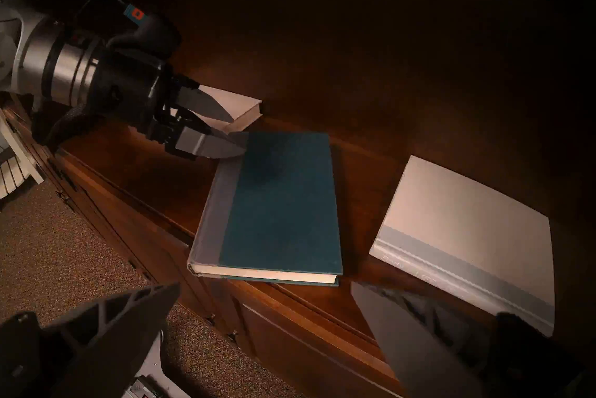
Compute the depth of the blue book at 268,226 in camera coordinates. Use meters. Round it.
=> 0.29 meters
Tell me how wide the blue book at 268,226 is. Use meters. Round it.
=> 0.16 meters
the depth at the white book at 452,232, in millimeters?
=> 285 millimeters
